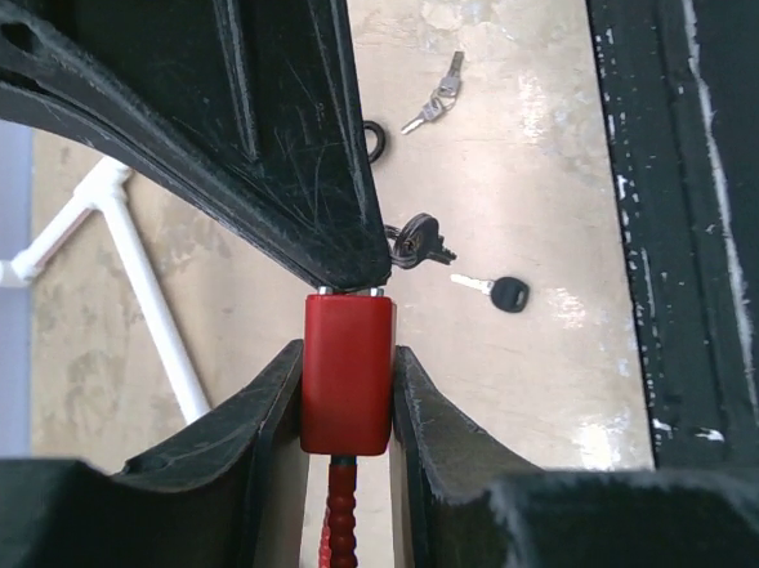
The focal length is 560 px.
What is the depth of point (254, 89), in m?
0.113
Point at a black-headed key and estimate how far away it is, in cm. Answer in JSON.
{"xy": [507, 290], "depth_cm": 42.6}
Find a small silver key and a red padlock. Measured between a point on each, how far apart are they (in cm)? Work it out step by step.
Small silver key: at (434, 107), depth: about 47.1 cm
Red padlock: at (347, 320), depth: about 10.6 cm
Gap in the image plane: about 15.3 cm
Depth gap = 47.1 - 10.6 = 36.5 cm
Total distance = sqrt(gap in the image plane^2 + depth gap^2) = sqrt(15.3^2 + 36.5^2) = 39.6 cm
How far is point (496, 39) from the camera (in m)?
0.454
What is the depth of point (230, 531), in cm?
6.5
